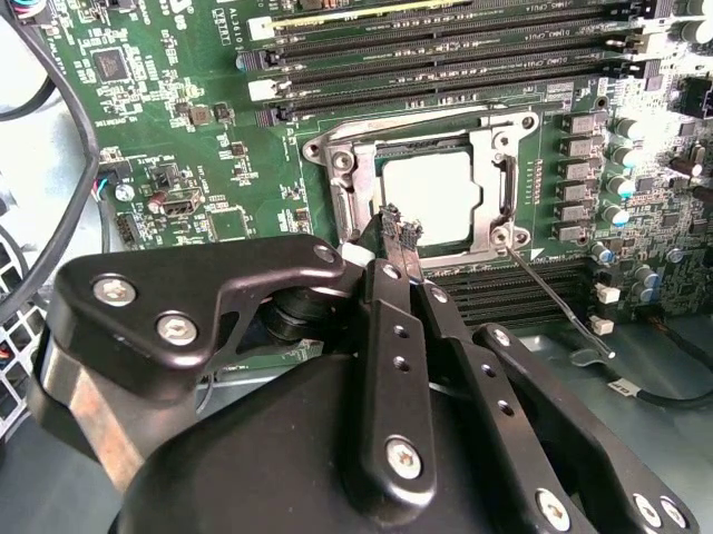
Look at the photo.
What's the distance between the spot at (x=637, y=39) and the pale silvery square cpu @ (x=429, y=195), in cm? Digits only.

9.7

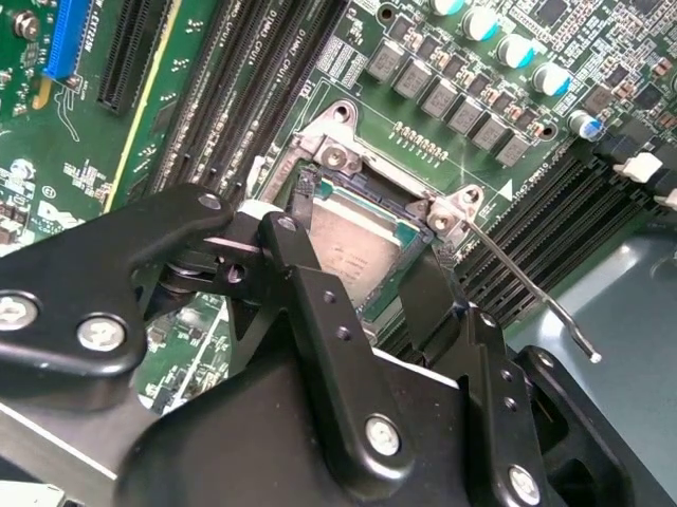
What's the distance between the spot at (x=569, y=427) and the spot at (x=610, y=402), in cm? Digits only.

6.1

